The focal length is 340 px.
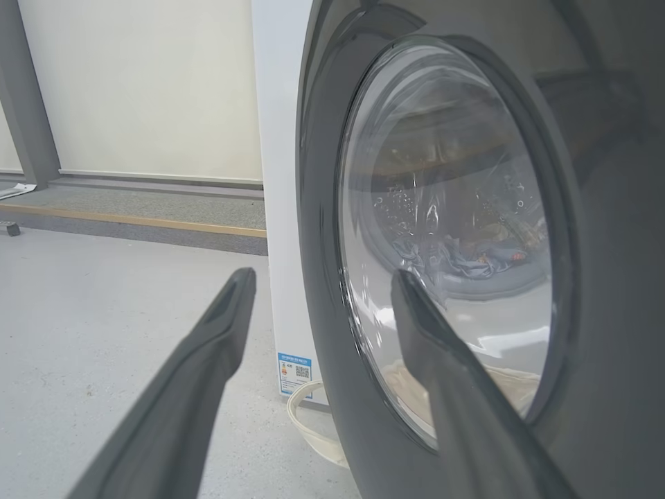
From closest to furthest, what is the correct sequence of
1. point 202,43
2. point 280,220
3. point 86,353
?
point 280,220 < point 86,353 < point 202,43

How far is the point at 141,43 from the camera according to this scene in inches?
58.24

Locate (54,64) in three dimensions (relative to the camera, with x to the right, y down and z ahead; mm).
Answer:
(-1391, -923, 1634)

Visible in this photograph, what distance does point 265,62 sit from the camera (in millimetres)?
414

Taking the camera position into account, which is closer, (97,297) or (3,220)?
(97,297)

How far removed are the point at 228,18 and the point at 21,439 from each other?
149.9 cm

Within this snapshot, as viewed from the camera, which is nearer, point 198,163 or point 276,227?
point 276,227

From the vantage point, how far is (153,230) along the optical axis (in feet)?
5.149

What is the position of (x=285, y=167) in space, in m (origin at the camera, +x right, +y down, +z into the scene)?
(-0.067, -0.114, 0.475)

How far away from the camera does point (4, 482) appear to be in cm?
57.6

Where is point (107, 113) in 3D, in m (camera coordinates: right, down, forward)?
(-1.143, -0.691, 1.698)

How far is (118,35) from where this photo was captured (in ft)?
4.882

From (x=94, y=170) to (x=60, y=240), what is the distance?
1.809 ft

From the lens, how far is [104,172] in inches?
74.19

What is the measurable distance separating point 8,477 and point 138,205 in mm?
1298

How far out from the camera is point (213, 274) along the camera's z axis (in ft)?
4.120

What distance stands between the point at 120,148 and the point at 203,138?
510mm

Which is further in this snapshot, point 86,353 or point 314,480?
point 86,353

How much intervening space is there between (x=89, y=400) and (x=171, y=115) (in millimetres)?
1334

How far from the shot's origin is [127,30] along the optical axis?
4.816 feet

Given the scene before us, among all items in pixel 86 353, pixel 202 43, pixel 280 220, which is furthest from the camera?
pixel 202 43

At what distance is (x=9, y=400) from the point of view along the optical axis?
743 mm

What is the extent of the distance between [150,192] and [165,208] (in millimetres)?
285
